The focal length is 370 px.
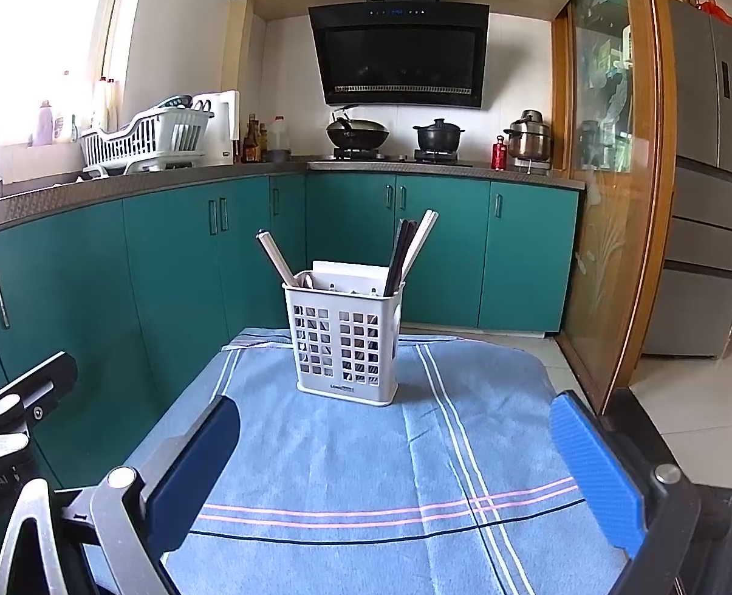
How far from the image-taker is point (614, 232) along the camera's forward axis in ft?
3.750

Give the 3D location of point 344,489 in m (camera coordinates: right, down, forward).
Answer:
(-0.025, 0.197, 0.348)

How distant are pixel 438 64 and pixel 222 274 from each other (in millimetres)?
1511

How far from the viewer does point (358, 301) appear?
0.433m

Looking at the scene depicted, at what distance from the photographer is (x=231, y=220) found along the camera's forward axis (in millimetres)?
1101

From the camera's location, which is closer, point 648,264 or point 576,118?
point 648,264

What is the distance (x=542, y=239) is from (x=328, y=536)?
1.584 meters

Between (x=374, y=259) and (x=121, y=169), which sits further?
(x=374, y=259)

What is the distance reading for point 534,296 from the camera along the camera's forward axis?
64.85 inches

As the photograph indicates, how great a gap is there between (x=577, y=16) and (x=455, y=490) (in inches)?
83.96

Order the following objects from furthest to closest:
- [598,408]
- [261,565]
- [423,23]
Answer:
[423,23], [598,408], [261,565]

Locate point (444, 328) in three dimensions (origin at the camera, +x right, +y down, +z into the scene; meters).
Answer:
(0.379, 0.151, 1.788)

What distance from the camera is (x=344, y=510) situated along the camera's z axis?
12.65 inches

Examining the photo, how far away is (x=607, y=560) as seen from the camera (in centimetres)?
22.2

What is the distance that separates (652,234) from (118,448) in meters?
1.550

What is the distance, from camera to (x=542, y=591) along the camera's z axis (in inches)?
8.38

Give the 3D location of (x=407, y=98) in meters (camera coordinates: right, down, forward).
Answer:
(0.211, -1.100, 1.850)

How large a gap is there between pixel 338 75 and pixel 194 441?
2131 millimetres

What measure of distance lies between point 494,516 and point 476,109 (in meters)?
2.070

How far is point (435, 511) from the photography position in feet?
1.040

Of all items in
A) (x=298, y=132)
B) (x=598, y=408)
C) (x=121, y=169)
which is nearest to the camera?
(x=121, y=169)

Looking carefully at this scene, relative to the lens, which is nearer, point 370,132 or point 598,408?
point 598,408

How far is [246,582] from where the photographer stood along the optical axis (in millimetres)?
234
